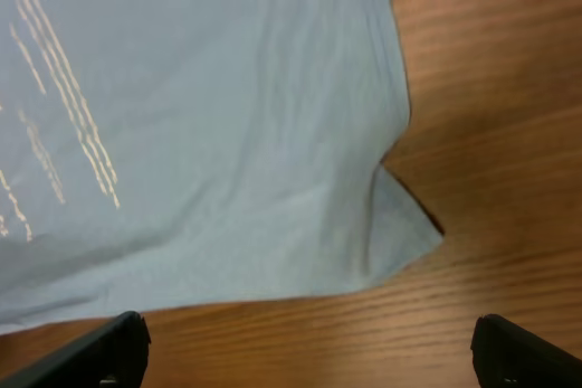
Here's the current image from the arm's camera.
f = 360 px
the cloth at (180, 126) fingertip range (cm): 22.1
